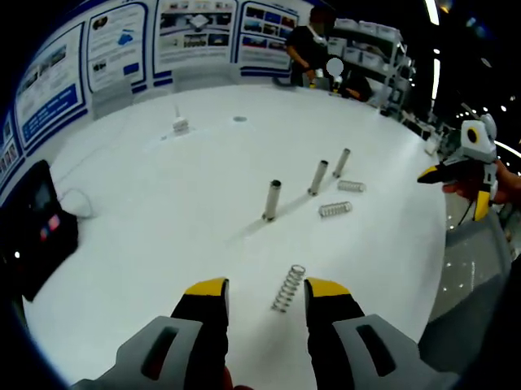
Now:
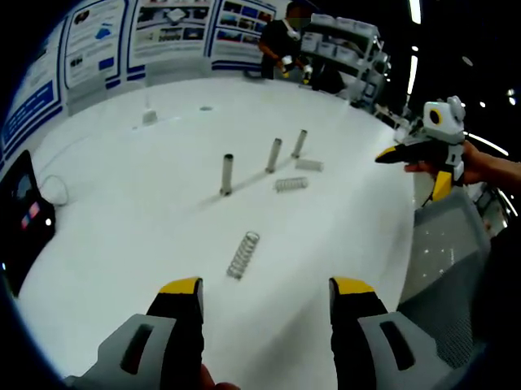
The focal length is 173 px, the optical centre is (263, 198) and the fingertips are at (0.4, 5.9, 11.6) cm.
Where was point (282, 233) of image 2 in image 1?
[327, 264]
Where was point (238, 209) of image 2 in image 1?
[282, 237]
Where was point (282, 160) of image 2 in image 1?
[324, 181]
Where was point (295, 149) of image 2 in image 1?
[336, 168]
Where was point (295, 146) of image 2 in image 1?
[337, 165]
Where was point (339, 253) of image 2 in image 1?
[378, 280]
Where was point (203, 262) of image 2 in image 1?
[245, 292]
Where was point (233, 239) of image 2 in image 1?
[277, 271]
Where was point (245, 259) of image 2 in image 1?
[290, 293]
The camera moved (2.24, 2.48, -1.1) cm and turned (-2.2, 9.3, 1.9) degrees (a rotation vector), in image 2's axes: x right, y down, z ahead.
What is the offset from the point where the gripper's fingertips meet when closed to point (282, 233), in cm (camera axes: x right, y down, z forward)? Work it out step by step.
Match in image 1: (327, 264)
Lens distortion: too large to triangulate
Depth by eye ~ 19.9 cm
Right of the camera = (x - centre x) * depth / focal length = (282 - 263) * 19.9 / 173 = 2.2 cm
Down from the camera = (y - centre y) * depth / focal length = (233 - 198) * 19.9 / 173 = 4.0 cm
From the fingertips = (right, down, depth) - fingertips = (2.2, 4.0, 19.9) - (0.4, 5.9, 11.6) = (1.8, -1.9, 8.3) cm
Between the fingers? no
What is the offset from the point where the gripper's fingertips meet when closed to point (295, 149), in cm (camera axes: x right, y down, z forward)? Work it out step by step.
Match in image 1: (336, 168)
Lens distortion: small
Without the rotation = (336, 168) rotated by (2.2, -9.3, -1.9) degrees = (304, 161)
Disparity in y = 161 - 149 = 12 px
Pixels from centre = 161 - 198 = -37 px
Depth = (focal length * move down - pixels from centre * move ahead) / disparity = (173 * 2.48 - (-37) * (-1.1)) / 12 = (429.04 - 40.7) / 12 = 388.34 / 12 = 32.4 cm
Right of the camera ~ 6.2 cm
Down from the camera ~ -9.6 cm
From the fingertips = (right, down, depth) - fingertips = (6.2, -9.6, 32.4) - (0.4, 5.9, 11.6) = (5.8, -15.5, 20.8) cm
Between the fingers? no
